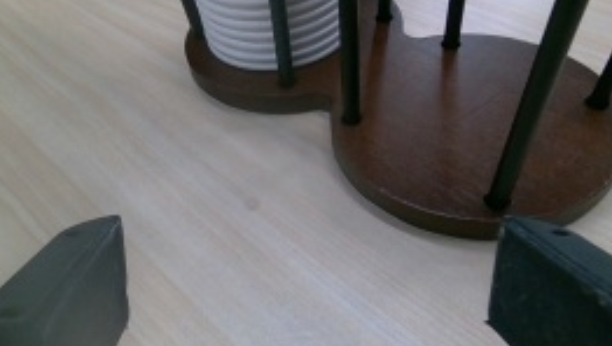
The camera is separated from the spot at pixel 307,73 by 23 cm.
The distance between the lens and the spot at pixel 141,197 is 20 cm.
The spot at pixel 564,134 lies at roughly 19 cm from the camera.
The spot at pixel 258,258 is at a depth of 18 cm.
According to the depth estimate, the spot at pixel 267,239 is 18 cm from the camera.
